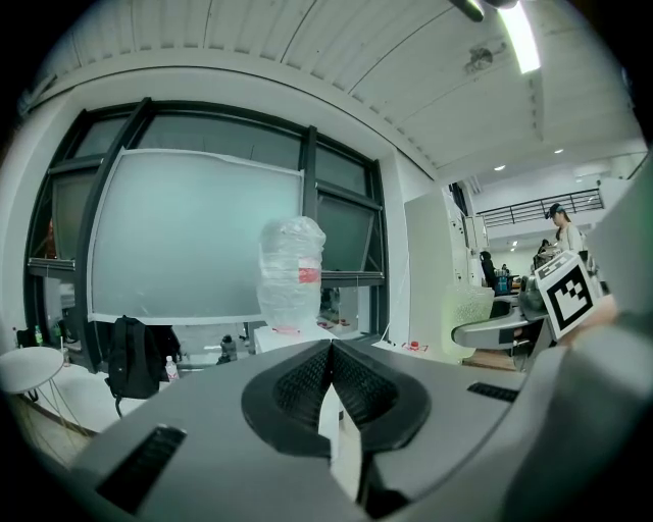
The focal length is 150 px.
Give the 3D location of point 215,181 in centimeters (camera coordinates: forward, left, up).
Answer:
(89.8, 81.4, 57.3)

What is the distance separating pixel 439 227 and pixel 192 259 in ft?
6.21

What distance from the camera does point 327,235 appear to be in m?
1.40

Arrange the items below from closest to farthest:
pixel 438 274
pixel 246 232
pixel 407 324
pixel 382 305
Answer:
pixel 246 232, pixel 438 274, pixel 407 324, pixel 382 305

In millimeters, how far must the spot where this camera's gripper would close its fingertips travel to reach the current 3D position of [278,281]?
457

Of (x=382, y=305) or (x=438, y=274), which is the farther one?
(x=382, y=305)

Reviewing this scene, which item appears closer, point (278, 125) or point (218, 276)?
point (218, 276)

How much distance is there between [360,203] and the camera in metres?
1.50

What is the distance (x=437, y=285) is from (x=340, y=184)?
1.40m

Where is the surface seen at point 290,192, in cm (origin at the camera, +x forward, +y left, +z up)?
(120.6, 31.8, 57.6)

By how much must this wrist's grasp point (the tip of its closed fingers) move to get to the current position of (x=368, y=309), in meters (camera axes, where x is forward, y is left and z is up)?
(1.629, -0.470, -0.521)

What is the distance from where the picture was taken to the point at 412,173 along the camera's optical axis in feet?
5.63

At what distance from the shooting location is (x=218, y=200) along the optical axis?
0.91 m

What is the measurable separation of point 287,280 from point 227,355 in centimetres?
69.4

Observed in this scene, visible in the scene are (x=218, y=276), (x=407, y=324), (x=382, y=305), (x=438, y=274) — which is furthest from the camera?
(x=382, y=305)

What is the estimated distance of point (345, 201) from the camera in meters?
1.48

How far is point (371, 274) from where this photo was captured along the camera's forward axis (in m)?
1.50

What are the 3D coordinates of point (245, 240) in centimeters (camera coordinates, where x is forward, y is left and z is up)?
(100.3, 58.3, 14.7)

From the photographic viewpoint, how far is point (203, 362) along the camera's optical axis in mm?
859

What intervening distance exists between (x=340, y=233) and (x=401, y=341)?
1.25m

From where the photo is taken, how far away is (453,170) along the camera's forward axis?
6.149ft

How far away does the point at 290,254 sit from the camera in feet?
1.76

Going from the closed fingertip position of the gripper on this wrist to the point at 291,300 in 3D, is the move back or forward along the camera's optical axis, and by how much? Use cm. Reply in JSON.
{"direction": "forward", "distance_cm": 41.5}

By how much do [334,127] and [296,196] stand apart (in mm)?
894

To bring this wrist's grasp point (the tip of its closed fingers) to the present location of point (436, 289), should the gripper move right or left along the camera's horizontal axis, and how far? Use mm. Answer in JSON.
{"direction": "right", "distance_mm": 915}

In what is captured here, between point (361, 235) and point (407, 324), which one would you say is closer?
point (407, 324)

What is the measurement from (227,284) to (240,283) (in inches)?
3.52
